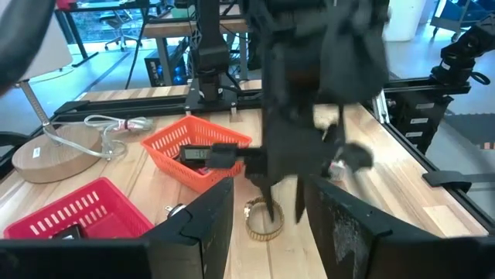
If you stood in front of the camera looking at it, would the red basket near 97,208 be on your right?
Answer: yes
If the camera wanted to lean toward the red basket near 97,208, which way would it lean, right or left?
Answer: left
